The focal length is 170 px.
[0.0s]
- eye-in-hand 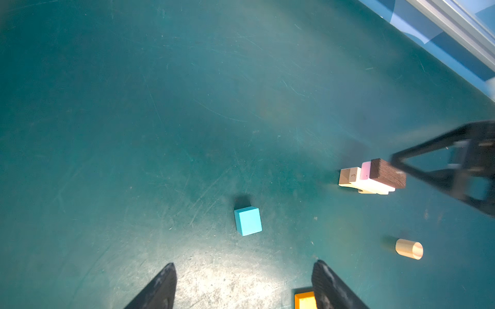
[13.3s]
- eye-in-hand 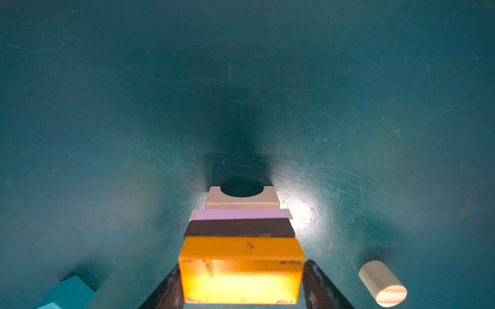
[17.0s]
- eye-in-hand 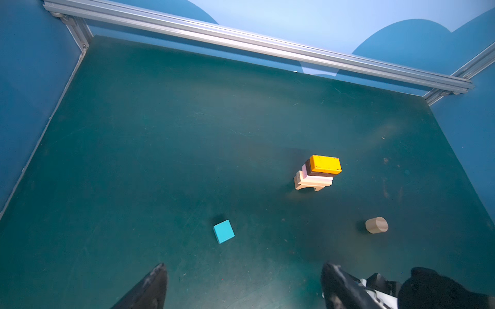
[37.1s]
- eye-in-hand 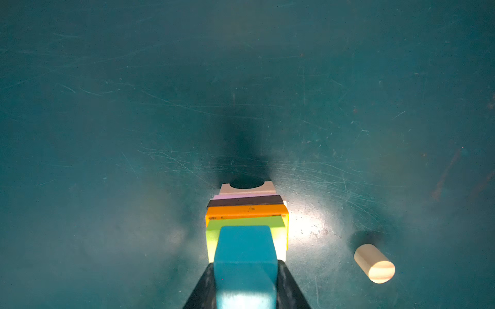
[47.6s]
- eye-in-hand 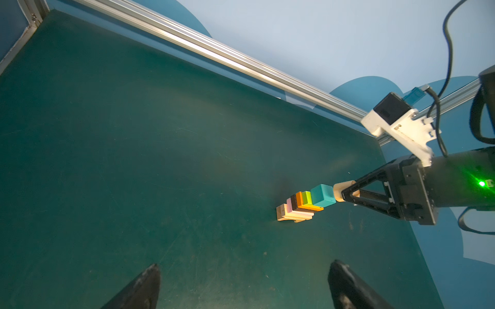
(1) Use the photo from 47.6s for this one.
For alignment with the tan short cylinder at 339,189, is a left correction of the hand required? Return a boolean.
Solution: False
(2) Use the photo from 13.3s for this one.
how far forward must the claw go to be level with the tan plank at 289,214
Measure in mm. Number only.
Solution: 27
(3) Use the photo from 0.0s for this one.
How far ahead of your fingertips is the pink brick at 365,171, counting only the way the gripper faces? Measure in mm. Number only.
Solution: 181
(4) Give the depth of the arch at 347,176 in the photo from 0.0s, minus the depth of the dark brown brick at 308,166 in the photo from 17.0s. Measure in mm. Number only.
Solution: -47
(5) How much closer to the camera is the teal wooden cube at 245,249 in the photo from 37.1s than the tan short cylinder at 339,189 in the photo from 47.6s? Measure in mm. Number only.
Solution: 195
